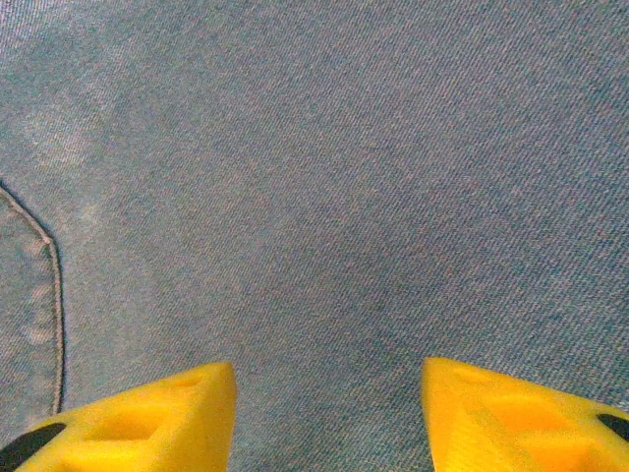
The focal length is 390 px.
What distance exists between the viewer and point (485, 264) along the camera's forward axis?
121mm

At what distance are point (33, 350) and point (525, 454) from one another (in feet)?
0.580

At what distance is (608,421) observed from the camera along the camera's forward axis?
0.060 metres

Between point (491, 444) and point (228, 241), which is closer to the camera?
point (491, 444)

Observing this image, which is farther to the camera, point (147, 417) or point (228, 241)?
point (228, 241)

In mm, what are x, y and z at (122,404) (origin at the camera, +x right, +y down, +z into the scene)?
(-36, 31, 70)

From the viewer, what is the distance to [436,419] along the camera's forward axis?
82 mm

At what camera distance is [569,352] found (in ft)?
0.362

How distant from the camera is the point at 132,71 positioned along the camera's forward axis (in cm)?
15.6

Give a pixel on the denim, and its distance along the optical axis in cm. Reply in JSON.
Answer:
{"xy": [324, 197], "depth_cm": 13.6}

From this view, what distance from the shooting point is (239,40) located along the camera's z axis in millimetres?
143

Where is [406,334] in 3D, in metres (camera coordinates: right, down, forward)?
(0.029, 0.033, 0.128)

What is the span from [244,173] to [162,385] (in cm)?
8.6

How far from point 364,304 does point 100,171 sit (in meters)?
0.121

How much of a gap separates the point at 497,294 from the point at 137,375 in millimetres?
128

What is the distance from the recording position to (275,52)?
0.139 meters

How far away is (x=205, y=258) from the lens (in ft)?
0.473

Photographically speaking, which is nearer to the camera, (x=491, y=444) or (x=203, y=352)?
(x=491, y=444)
